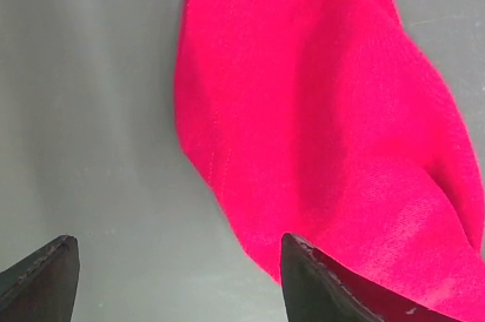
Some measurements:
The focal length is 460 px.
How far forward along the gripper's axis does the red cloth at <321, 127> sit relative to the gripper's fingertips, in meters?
It's 0.041 meters.

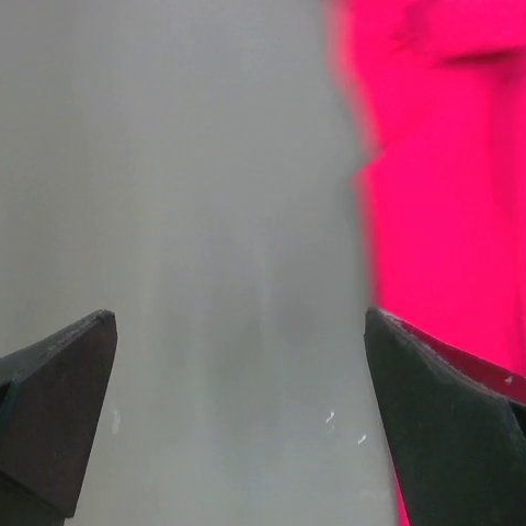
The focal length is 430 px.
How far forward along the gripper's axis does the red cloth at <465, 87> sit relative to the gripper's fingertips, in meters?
It's 0.177 meters.

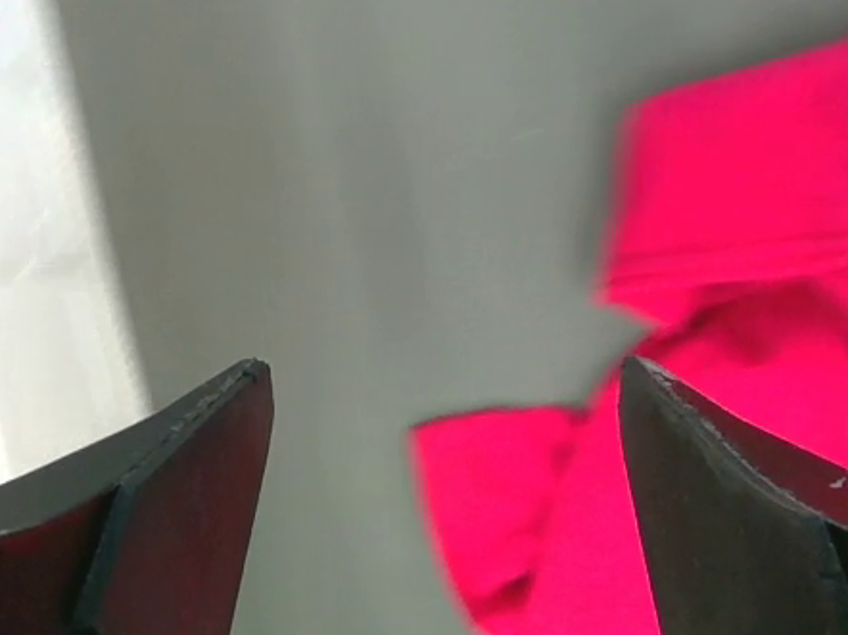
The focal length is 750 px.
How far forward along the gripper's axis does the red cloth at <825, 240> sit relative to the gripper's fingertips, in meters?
It's 0.079 meters.

